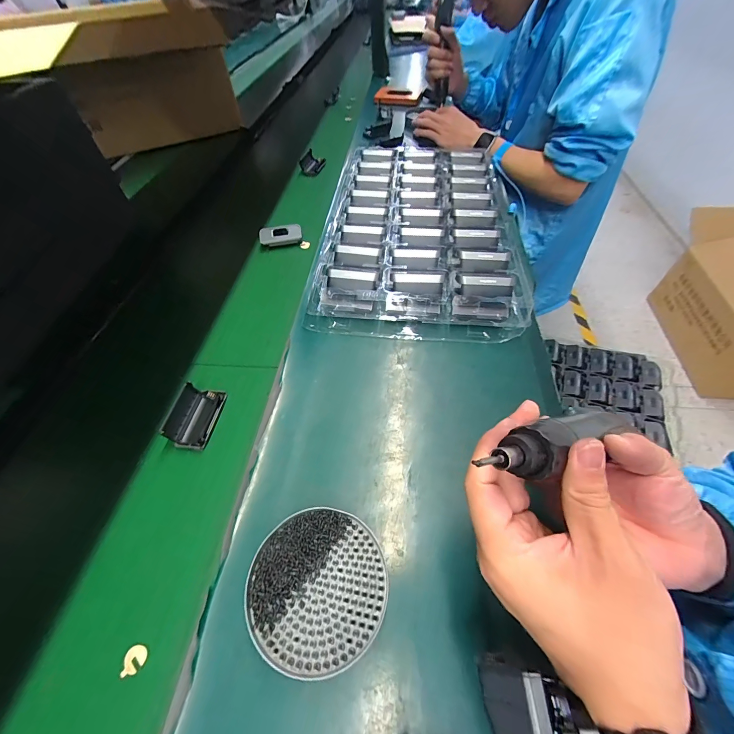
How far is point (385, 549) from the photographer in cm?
29.8

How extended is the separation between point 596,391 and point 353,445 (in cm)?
74.0

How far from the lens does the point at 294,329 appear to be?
0.457m

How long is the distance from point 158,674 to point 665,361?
5.610ft

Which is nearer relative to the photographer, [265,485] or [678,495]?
[678,495]

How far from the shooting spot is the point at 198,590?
311 millimetres

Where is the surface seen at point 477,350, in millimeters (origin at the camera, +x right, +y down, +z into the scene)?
(148, -23, 438)

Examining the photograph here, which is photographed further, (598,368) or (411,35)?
(411,35)

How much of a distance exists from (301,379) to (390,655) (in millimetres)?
279

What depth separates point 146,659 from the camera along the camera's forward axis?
26.5cm

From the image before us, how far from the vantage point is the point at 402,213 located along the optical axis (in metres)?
0.553

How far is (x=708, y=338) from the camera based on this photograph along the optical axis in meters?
1.130

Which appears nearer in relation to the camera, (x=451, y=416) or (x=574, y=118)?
(x=451, y=416)

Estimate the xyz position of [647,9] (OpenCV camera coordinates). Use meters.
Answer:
(0.415, -0.529, 0.485)

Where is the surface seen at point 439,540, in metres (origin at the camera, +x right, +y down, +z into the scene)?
(0.067, 0.160, 0.302)

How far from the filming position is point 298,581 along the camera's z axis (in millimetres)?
274

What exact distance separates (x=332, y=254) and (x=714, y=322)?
4.528 ft

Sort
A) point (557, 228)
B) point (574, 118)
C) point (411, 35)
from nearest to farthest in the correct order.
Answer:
point (574, 118) < point (557, 228) < point (411, 35)

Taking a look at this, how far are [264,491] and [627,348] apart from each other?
1573 mm

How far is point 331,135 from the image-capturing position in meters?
1.033

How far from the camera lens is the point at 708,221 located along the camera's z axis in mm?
1181

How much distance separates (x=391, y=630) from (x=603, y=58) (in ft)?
2.711

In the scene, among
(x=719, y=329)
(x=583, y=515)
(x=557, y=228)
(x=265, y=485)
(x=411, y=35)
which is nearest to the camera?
(x=583, y=515)
